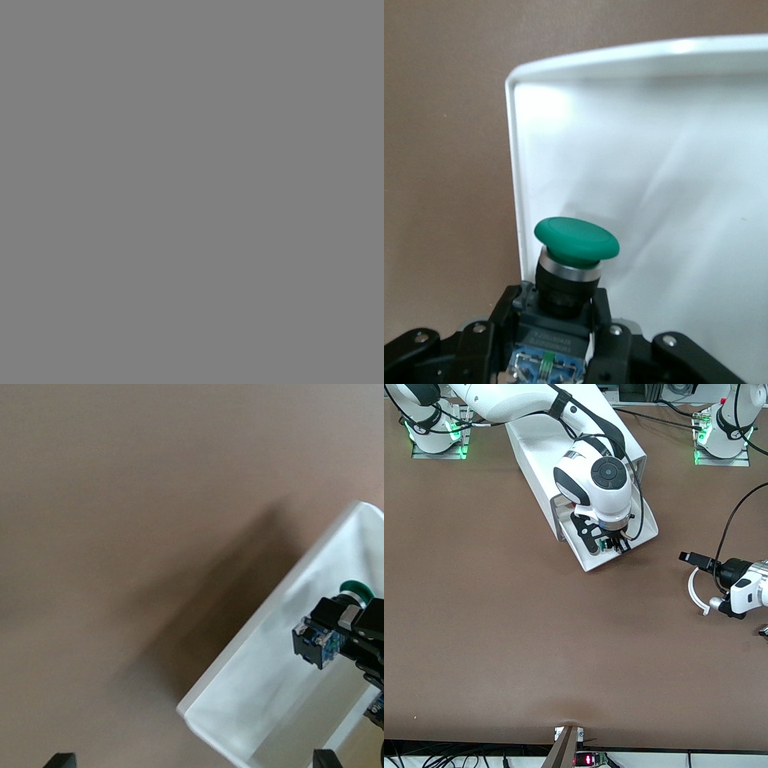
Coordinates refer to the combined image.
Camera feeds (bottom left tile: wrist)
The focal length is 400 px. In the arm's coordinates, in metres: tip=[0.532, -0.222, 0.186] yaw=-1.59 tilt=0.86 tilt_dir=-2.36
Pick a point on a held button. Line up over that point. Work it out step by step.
Held button: at (334, 627)
Where the gripper would land: (34, 576)
Error right in the image ≈ 0.204 m
Error up in the image ≈ -0.083 m
Image right, in the arm's axes = (cos(yaw), sin(yaw)) = (cos(-1.59), sin(-1.59)) = (-0.019, -1.000)
Image up, in the arm's axes = (-sin(yaw), cos(yaw)) = (1.000, -0.019)
Move = error right * image right + error up * image up = 0.204 * (-0.019, -1.000) + (-0.083) * (1.000, -0.019) = (-0.087, -0.202) m
Target = tip + move = (0.532, -0.222) + (-0.087, -0.202) = (0.445, -0.424) m
Length of the move = sqrt((-0.087)^2 + (-0.202)^2) = 0.220 m
Lined up to begin with (within 0.02 m)? 0.220 >= 0.02, so no
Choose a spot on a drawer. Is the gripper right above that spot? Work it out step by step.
Drawer: at (271, 651)
Where the gripper would land: (34, 576)
Error right in the image ≈ 0.182 m
Error up in the image ≈ -0.136 m
Image right, in the arm's axes = (cos(yaw), sin(yaw)) = (cos(-1.59), sin(-1.59)) = (-0.019, -1.000)
Image up, in the arm's axes = (-sin(yaw), cos(yaw)) = (1.000, -0.019)
Move = error right * image right + error up * image up = 0.182 * (-0.019, -1.000) + (-0.136) * (1.000, -0.019) = (-0.139, -0.179) m
Target = tip + move = (0.532, -0.222) + (-0.139, -0.179) = (0.393, -0.401) m
Length of the move = sqrt((-0.139)^2 + (-0.179)^2) = 0.227 m
Lined up (within 0.02 m)? 0.227 >= 0.02, so no
